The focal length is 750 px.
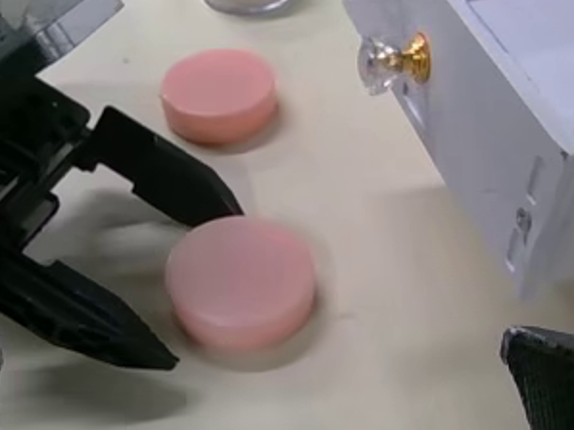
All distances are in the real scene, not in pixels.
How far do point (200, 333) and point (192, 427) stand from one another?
0.03 metres

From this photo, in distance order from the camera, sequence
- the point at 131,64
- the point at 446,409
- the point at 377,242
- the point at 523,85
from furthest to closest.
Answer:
the point at 131,64 → the point at 377,242 → the point at 446,409 → the point at 523,85

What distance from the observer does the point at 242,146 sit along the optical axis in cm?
34.3

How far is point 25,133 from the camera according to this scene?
25.0cm

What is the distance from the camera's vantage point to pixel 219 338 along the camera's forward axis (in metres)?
0.26

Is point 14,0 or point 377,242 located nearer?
point 14,0

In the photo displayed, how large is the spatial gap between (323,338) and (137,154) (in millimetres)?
102

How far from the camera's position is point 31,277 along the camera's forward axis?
234 mm

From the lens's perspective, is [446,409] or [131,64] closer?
[446,409]

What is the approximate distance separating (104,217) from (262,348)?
9.4 centimetres

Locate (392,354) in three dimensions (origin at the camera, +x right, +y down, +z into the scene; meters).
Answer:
(0.036, 0.048, 0.262)

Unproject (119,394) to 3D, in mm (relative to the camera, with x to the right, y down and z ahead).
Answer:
(-57, 61, 248)

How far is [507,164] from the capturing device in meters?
0.19

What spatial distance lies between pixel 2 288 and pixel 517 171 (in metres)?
0.16

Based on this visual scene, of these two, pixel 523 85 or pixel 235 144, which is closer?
pixel 523 85

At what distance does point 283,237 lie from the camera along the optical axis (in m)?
0.29

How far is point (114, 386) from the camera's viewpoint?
251mm

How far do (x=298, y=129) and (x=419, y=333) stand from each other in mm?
122

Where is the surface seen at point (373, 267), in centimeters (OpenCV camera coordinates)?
(3.2, 2.0, 29.1)

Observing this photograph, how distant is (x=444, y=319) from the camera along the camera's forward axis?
0.27 meters

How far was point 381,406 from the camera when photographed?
9.71 inches

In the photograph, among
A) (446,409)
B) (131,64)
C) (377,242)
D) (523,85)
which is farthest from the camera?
(131,64)
